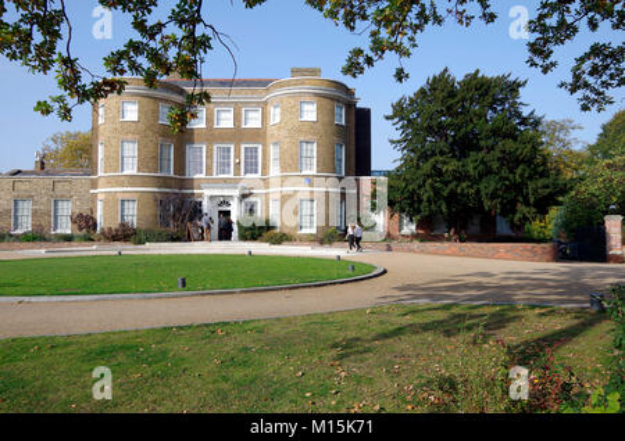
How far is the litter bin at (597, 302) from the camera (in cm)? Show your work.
Edges: (597, 292), (597, 311)
Real size: about 33.8 cm
Size in pixels = 311 - 292 = 19 px
Focal length: about 380 px
Depth = focal length * real size / size in pixels = 380 * 33.8 / 19 = 676.0 cm
